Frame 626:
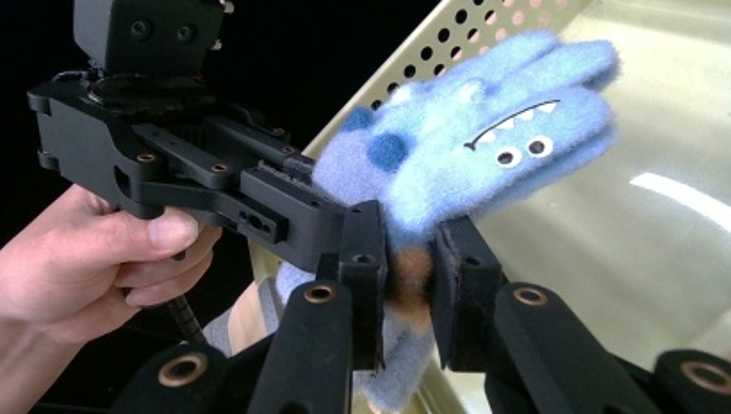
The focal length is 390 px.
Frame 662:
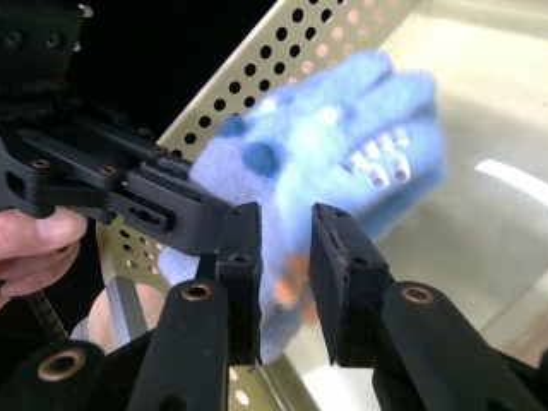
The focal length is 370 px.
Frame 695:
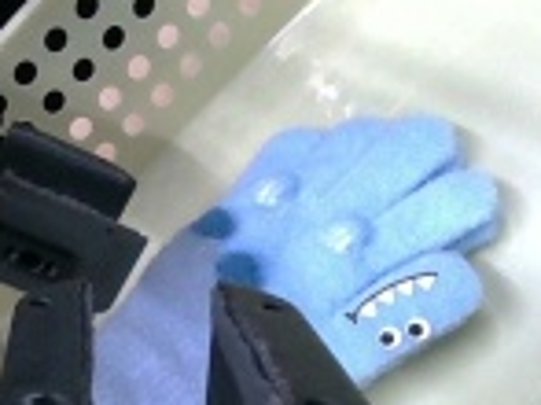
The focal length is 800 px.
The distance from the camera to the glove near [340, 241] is 9 inches.
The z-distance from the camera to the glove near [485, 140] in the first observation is 4 inches.
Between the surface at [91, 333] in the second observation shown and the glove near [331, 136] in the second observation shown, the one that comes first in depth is the glove near [331, 136] in the second observation shown.
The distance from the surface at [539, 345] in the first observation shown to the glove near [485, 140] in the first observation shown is 3 inches.
